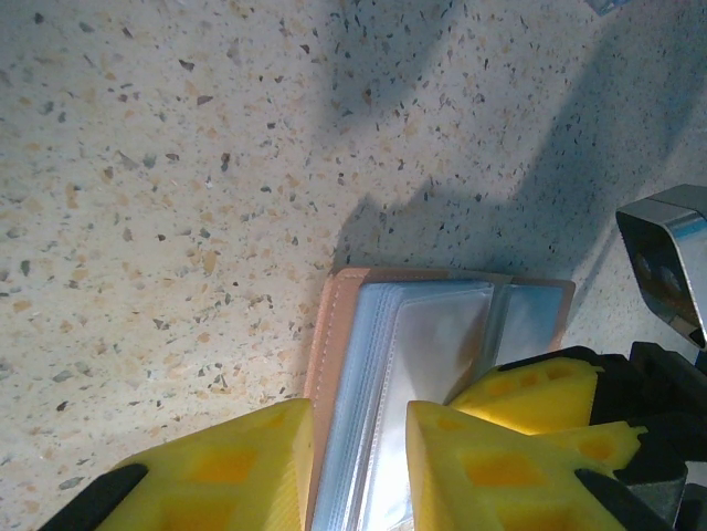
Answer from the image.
### The gripper tips — how far from the card holder @ x=442, y=321? Tell me briefly.
Distance from the fingertips to the card holder @ x=442, y=321: 68 millimetres.

